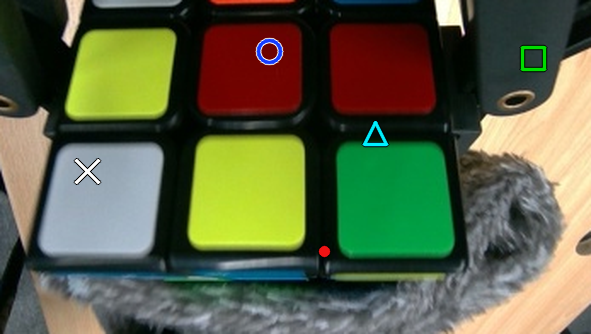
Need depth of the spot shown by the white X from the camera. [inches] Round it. 3 inches.
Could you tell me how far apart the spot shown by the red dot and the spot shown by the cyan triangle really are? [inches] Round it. 1 inch.
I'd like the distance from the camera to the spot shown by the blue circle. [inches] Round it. 3 inches.
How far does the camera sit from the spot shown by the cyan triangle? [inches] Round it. 3 inches.
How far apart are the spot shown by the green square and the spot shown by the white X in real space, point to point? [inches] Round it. 3 inches.
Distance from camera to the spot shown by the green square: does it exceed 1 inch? Yes.
